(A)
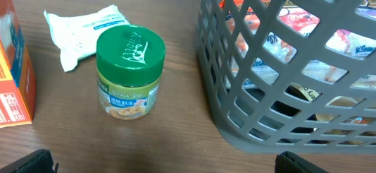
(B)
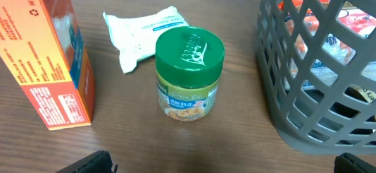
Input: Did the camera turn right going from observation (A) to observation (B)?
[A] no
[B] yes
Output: [A]
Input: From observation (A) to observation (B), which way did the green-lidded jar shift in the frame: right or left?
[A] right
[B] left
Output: [A]
